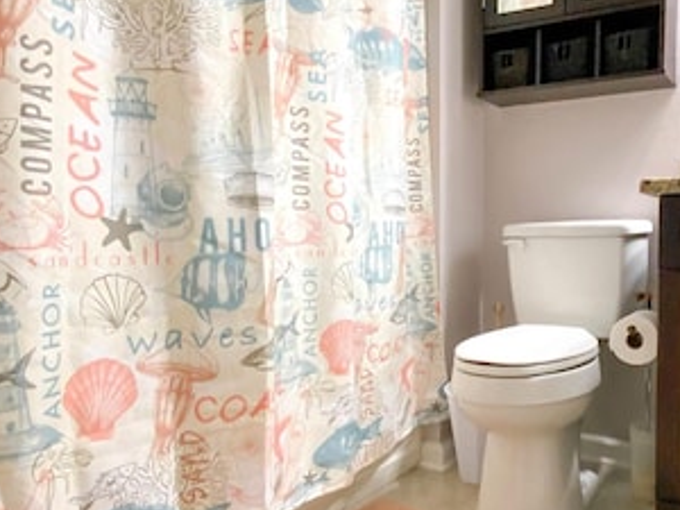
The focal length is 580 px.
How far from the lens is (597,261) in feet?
4.84

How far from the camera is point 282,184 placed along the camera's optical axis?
1.28m

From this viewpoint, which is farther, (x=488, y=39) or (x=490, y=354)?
(x=488, y=39)

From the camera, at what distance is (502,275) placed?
1952mm

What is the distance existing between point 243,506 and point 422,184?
3.07ft

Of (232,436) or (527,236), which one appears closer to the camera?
(232,436)

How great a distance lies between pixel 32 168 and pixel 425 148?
99 centimetres

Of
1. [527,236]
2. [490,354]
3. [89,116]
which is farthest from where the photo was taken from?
[527,236]

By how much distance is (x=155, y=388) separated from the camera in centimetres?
113

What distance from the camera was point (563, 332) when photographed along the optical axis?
1406mm

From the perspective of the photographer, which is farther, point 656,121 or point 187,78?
point 656,121

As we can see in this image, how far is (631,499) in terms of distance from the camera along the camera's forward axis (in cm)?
146

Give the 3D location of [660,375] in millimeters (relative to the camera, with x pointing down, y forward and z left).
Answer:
(262, 1135, -697)

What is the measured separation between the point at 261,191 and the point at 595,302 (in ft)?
3.03

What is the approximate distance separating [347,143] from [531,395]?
0.74 meters

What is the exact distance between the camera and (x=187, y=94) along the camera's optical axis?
1139 millimetres

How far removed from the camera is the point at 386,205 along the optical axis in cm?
156

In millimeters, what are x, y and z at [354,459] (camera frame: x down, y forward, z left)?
(510, 1470, -54)

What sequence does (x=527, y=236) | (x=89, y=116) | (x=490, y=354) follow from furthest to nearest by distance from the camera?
(x=527, y=236) → (x=490, y=354) → (x=89, y=116)

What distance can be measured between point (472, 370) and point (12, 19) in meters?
1.02

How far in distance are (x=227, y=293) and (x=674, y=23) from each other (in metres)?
1.41

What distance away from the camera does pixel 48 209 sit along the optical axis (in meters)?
1.00

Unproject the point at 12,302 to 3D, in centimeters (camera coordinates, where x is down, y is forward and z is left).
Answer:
(7, 97, 45)
